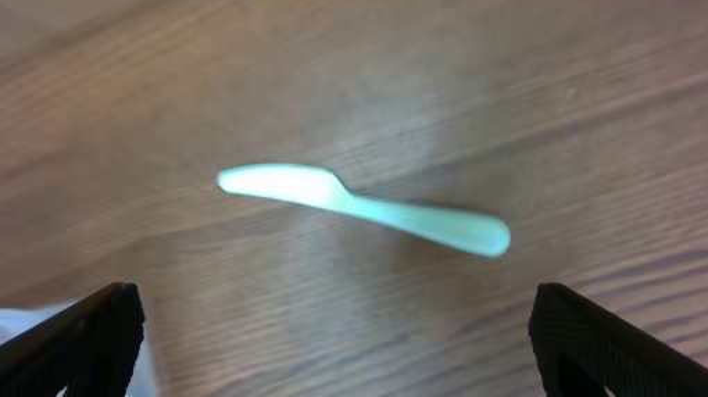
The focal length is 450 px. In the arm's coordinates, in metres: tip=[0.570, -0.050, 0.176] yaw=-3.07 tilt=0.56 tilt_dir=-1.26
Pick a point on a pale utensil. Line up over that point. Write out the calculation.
Pale utensil: at (467, 231)
Spot straight below the gripper: (374, 235)
Error right in the picture ≈ 0.054 m
Error up in the picture ≈ 0.003 m
Picture right, in the arm's axes = (cos(yaw), sin(yaw)) = (cos(-3.07), sin(-3.07)) = (-0.997, -0.072)
Picture up, in the arm's axes = (-sin(yaw), cos(yaw)) = (0.072, -0.997)
Move = error right · picture right + error up · picture up = 0.054 · (-0.997, -0.072) + 0.003 · (0.072, -0.997) = (-0.054, -0.007) m
Goal = tip + move = (0.570, -0.050) + (-0.054, -0.007) = (0.516, -0.057) m
Length of the move = √((-0.054)² + (-0.007)²) = 0.054 m
Lined up already (within 0.02 m)? 0.054 ≥ 0.02, so no
